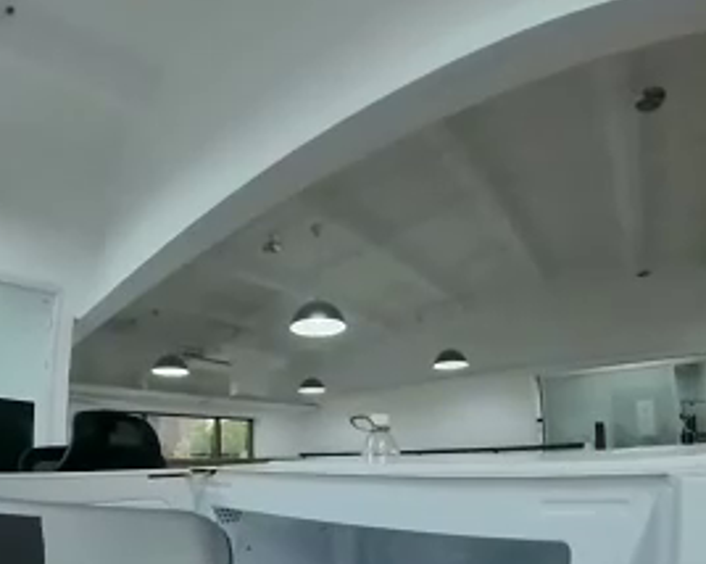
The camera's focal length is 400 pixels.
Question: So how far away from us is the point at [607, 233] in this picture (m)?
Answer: 3.68 m.

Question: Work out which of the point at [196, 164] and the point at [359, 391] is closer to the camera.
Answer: The point at [196, 164].

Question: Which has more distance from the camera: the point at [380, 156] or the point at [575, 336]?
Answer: The point at [575, 336].

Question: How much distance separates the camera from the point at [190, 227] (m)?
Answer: 2.01 m.

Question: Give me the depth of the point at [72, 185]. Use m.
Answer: 3.08 m.

